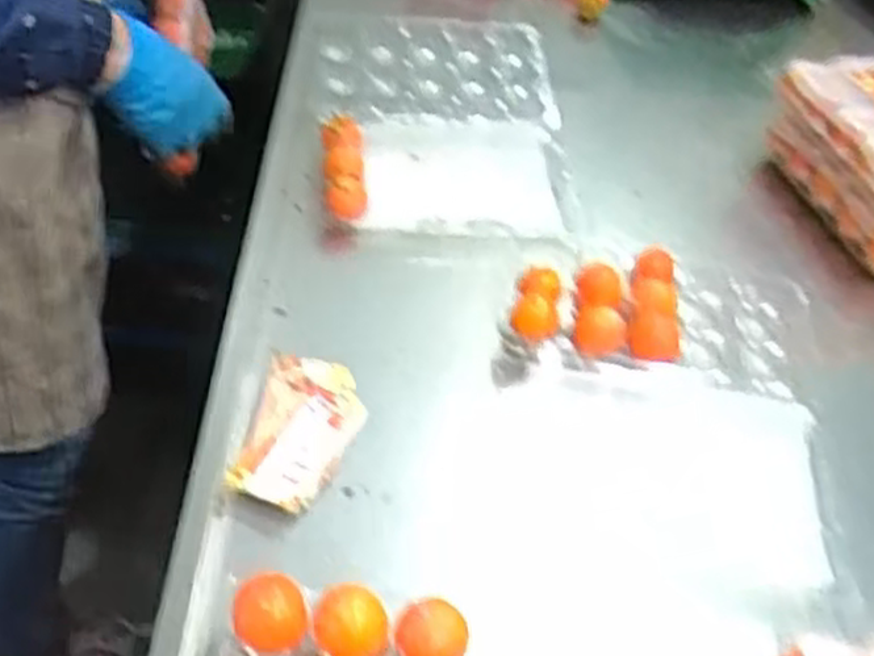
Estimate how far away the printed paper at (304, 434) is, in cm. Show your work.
Opposite edges: (334, 362), (274, 509)
Physical span ≈ 11.1 cm
Span in pixels = √((334 − 274)² + (509 − 362)²) = 159 px
Focal length ≈ 1000 px
Distance from the camera = focal length × physical span / span in pixels = 1000 × 11.1 / 159 = 69.8 cm
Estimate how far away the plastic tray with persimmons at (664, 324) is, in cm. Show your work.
Opposite edges: (506, 308), (789, 330)
Physical span ≈ 22.3 cm
Span in pixels = √((789 − 506)² + (330 − 308)²) = 284 px
Distance from the camera = focal length × physical span / span in pixels = 1000 × 22.3 / 284 = 78.5 cm
